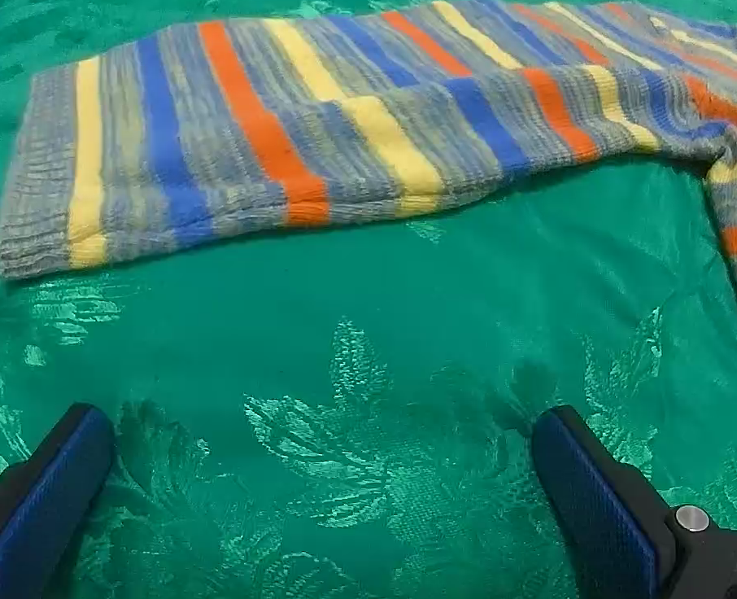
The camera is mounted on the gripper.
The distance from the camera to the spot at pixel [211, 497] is 8.0 centimetres.
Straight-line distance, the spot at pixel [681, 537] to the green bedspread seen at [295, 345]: 7.9 centimetres.
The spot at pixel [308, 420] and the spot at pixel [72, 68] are 16.0 centimetres apart.
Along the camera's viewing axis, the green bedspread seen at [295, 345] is 9.8 centimetres out.
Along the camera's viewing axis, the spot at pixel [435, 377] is 9.7 centimetres out.
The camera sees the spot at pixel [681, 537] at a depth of 6.0 centimetres.
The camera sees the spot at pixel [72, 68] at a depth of 15.1 centimetres.
